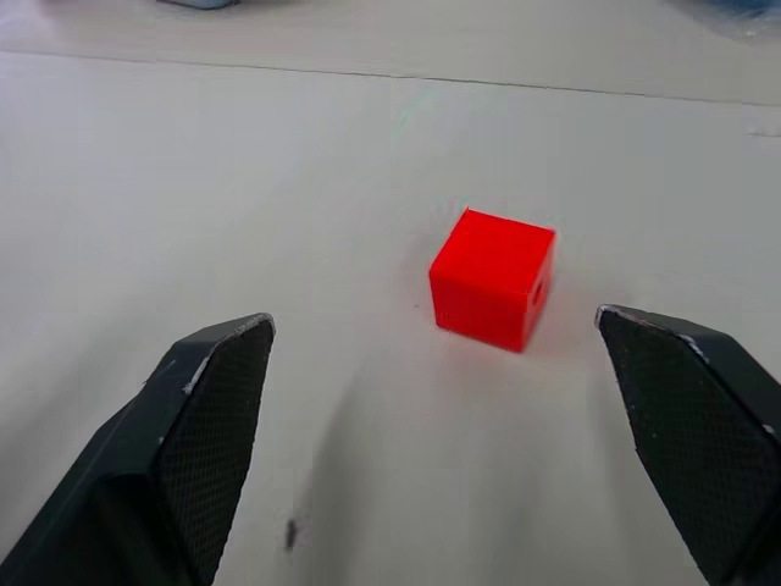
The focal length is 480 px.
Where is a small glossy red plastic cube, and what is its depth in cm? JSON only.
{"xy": [491, 276], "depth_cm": 12.8}
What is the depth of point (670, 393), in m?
0.08
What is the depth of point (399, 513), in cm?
11.5
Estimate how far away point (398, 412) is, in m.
0.14
